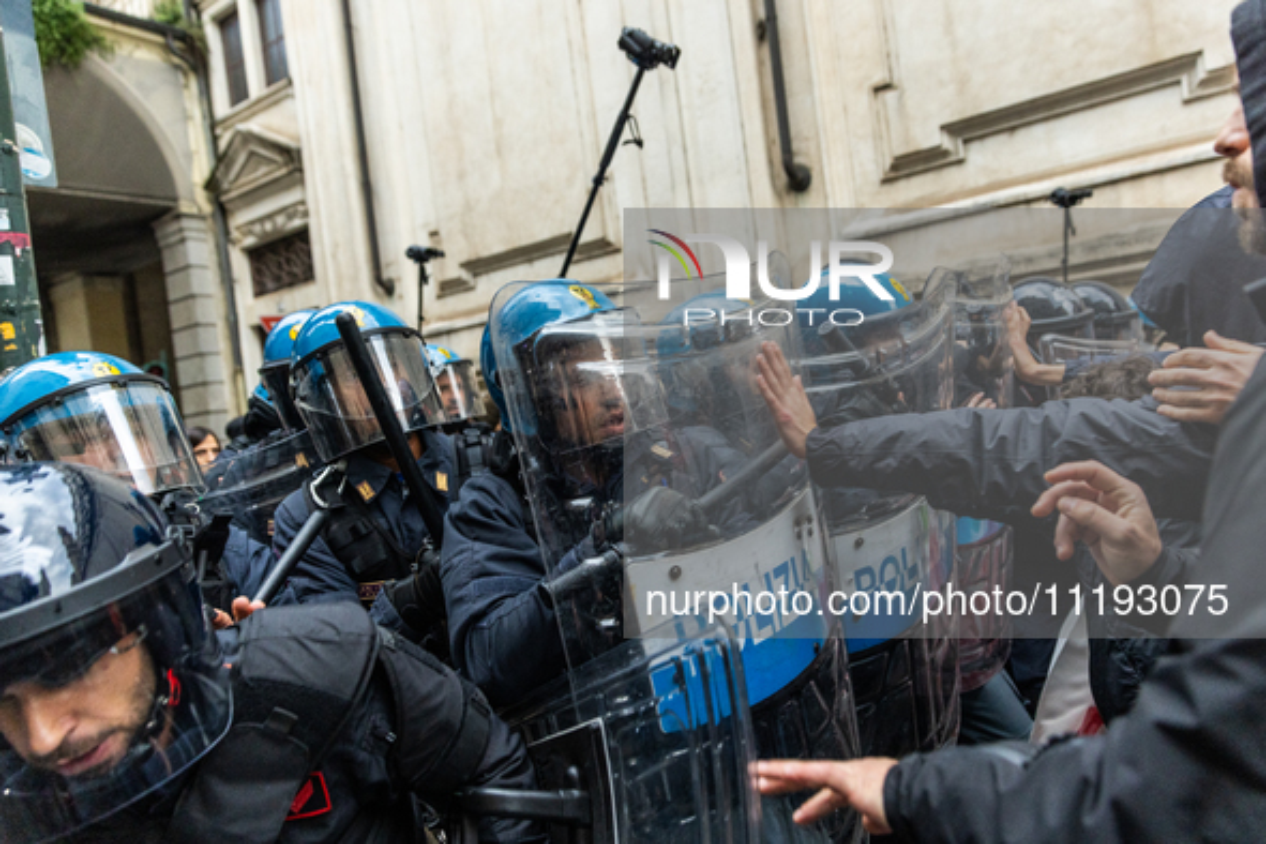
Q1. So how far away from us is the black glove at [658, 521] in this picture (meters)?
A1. approx. 1.778 meters

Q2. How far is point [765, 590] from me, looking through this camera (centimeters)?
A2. approx. 174.3 centimeters

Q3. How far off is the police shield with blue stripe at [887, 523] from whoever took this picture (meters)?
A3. approx. 1.982 meters

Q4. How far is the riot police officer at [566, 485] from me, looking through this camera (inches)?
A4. approx. 75.9 inches

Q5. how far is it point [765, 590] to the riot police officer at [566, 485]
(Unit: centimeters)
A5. approx. 39.4 centimeters

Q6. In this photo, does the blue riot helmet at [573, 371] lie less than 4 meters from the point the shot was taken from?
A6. yep

